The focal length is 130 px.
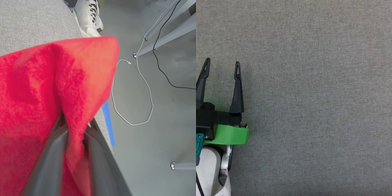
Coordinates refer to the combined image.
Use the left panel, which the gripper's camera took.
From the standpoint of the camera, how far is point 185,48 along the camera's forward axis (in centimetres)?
136.7

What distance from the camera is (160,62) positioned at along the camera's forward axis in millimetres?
1141

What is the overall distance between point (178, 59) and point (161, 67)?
0.795 feet

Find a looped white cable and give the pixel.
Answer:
[131, 124]

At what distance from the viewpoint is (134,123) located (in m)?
0.84

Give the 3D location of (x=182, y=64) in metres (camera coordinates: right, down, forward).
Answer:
(0.705, -0.286, 1.272)

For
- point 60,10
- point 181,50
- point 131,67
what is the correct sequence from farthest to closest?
point 181,50 → point 131,67 → point 60,10

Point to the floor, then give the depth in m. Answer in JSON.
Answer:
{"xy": [169, 95], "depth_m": 1.087}

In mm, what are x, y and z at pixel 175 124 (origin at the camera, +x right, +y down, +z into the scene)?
(521, 183, 1035)

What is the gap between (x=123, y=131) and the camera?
77.6 cm

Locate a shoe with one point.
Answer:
[89, 13]

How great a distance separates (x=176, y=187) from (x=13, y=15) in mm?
1120

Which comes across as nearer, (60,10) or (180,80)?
(60,10)

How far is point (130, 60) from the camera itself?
0.98 metres

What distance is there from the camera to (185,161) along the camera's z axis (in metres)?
0.96

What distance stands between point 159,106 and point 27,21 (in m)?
0.97

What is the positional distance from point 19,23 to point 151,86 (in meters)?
0.97

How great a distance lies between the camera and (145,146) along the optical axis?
840 millimetres

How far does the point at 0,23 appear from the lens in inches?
6.47
